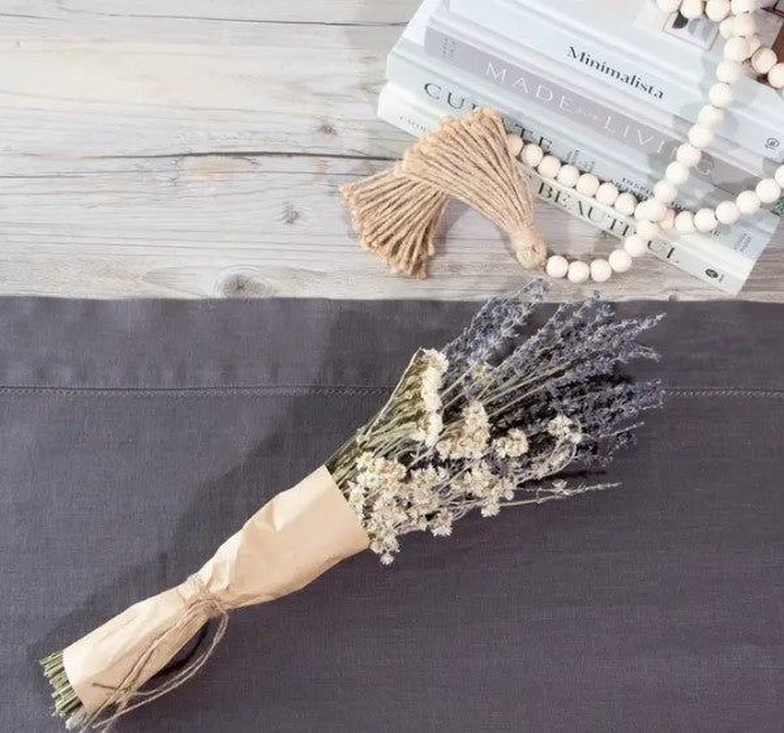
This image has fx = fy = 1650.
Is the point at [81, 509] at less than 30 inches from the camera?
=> no
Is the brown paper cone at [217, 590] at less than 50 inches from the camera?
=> yes
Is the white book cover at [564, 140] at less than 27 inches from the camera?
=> no
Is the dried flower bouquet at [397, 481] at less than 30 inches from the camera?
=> no
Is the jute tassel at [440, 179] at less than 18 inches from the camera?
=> no
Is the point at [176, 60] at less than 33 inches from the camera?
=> no
